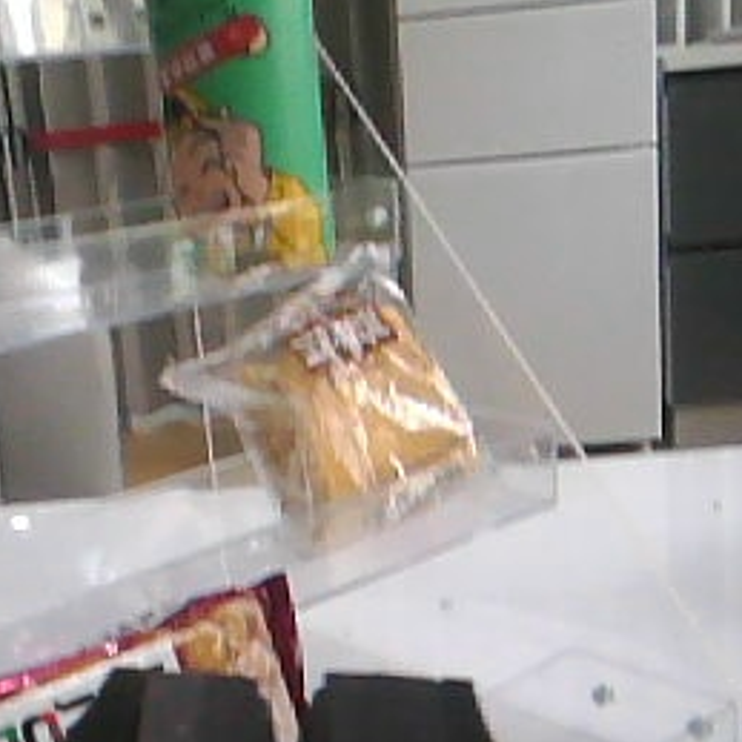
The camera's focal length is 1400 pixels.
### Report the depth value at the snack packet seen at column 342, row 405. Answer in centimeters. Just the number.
51.1

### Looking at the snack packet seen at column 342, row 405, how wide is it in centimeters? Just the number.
7.9

